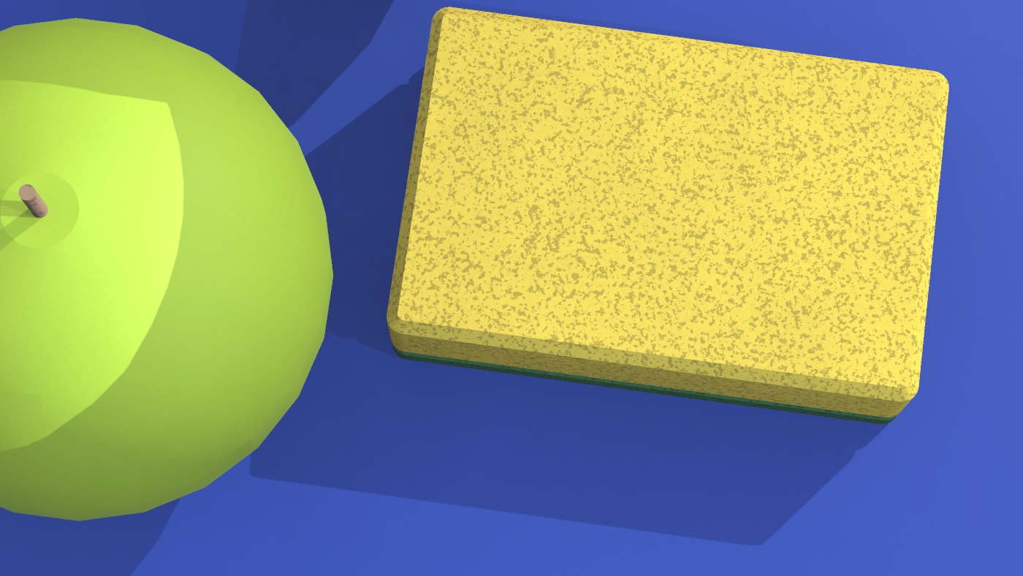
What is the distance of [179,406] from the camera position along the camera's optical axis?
377 mm

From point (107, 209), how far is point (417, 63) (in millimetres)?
101

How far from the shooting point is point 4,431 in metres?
0.37

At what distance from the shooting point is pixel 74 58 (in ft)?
1.25

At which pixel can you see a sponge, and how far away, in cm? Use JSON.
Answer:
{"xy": [669, 216], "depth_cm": 42.2}

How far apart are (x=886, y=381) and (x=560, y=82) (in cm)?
7.8

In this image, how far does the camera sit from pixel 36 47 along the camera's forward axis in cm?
38.6

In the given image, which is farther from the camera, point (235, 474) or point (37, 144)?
point (235, 474)

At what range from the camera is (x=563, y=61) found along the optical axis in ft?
1.41

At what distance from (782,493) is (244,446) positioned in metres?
0.10

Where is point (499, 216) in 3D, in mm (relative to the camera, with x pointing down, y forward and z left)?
(-13, 422, 2)

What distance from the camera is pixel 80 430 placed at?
374 mm

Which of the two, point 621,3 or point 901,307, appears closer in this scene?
point 901,307

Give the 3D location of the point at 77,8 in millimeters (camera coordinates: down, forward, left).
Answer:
(-53, 458, 83)

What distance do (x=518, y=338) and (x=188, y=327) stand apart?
68 millimetres

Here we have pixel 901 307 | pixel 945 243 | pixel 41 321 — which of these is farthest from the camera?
pixel 945 243

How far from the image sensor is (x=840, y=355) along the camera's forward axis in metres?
0.42

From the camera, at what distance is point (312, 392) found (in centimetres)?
44.1
